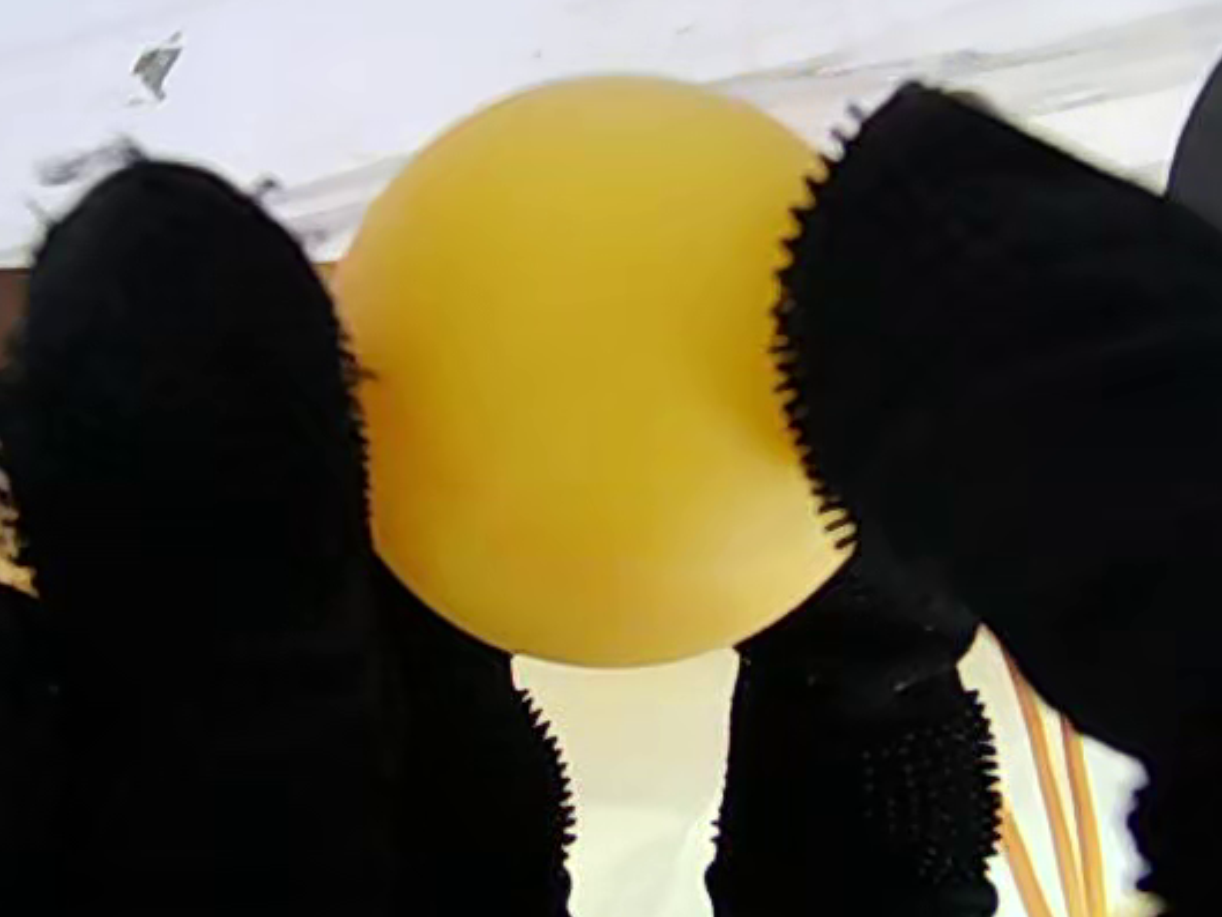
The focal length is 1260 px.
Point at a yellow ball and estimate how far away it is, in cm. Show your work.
Pixel: (557, 282)
Edges: (566, 81), (603, 665)
Size in pixels = √((603 - 566)² + (665 - 81)²) = 585 px
Real size ≈ 4.9 cm
Depth = focal length · real size / size in pixels = 1260 · 4.9 / 585 = 10.6 cm
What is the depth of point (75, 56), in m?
0.29
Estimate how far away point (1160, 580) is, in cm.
6.0
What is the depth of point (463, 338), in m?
0.10
